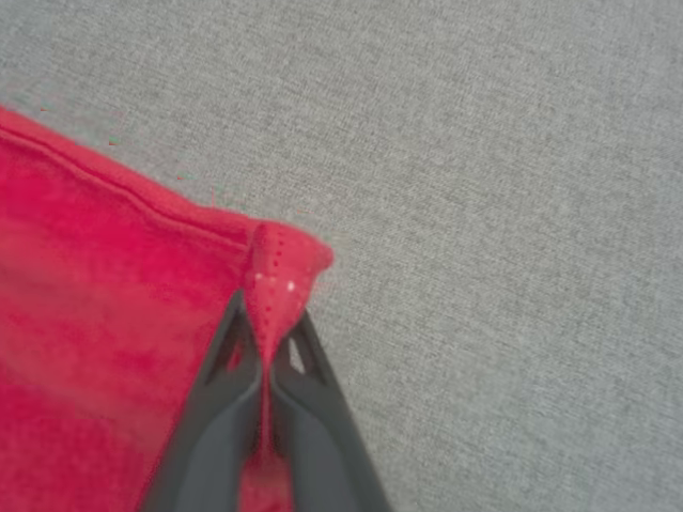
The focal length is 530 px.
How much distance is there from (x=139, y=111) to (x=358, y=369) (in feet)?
0.39

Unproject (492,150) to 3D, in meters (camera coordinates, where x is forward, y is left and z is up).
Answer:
(0.208, -0.055, 0.039)

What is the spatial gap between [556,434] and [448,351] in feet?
0.14

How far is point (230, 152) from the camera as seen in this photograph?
18.4cm

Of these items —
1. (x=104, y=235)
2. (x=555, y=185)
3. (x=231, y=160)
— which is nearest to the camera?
(x=104, y=235)

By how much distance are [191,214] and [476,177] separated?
104mm

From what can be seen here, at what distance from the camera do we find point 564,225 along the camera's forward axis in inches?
8.04

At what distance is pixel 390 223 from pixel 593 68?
11.7cm

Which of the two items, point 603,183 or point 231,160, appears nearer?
point 231,160

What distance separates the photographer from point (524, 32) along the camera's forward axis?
0.23 m

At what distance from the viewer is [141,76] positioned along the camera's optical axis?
18.5cm

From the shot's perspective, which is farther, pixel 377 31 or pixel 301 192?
pixel 377 31

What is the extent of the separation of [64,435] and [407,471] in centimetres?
10.5

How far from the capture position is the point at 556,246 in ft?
0.66

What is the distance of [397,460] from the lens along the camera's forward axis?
166 millimetres

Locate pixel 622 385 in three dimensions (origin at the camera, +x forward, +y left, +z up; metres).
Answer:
(0.190, -0.091, -0.043)

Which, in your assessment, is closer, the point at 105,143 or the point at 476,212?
the point at 105,143

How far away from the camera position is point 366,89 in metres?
0.20

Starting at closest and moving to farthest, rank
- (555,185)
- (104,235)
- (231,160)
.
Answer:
(104,235) < (231,160) < (555,185)

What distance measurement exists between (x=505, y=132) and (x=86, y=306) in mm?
165

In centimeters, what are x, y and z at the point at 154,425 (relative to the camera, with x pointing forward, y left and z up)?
(15.0, 5.6, -5.1)

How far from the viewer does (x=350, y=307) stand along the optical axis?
176 mm

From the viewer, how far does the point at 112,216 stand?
0.17 m
